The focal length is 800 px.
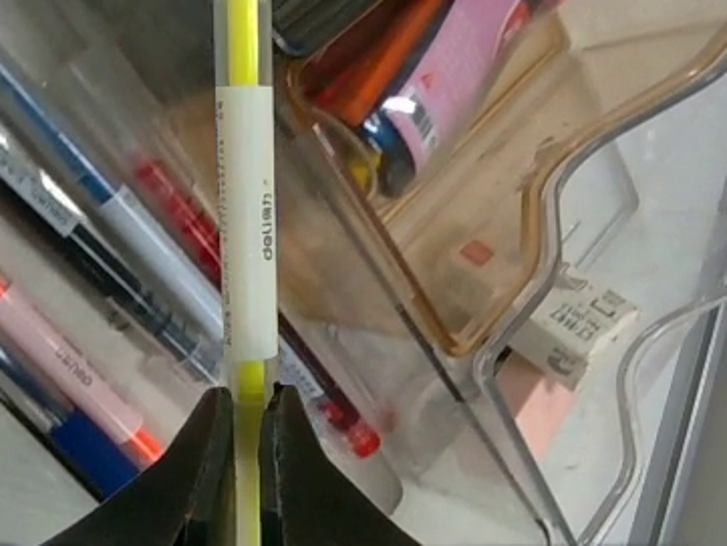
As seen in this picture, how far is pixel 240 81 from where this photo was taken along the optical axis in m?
0.117

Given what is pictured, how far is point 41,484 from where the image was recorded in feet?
0.624

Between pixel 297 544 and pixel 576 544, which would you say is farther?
pixel 576 544

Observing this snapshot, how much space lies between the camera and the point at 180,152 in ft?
0.659

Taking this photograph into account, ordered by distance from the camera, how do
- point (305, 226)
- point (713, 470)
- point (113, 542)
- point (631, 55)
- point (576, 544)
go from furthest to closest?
point (713, 470) > point (631, 55) > point (576, 544) > point (305, 226) > point (113, 542)

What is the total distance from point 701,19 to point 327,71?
13.6 centimetres

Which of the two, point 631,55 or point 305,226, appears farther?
point 631,55

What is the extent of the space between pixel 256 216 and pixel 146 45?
83 millimetres

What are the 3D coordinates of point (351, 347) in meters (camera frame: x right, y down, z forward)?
(-0.004, 0.021, 0.226)

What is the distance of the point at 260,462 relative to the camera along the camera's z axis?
0.102m

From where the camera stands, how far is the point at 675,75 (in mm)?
246

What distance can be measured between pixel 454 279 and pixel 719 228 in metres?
0.187

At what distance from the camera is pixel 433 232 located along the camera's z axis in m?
0.256

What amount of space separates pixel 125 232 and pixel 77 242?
0.039 feet

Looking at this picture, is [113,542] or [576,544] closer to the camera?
[113,542]

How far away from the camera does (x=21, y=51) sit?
18.1 cm

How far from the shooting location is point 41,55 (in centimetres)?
18.3

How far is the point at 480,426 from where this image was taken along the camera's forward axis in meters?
0.197

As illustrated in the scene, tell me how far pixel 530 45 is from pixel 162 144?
0.148 meters

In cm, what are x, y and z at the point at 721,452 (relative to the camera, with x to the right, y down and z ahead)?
(17.5, 8.8, 40.5)

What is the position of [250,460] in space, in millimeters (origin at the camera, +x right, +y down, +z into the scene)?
(-15, 25, 103)

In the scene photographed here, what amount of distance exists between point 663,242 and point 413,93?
189 millimetres

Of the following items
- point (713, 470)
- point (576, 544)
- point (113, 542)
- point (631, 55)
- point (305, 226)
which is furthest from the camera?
point (713, 470)
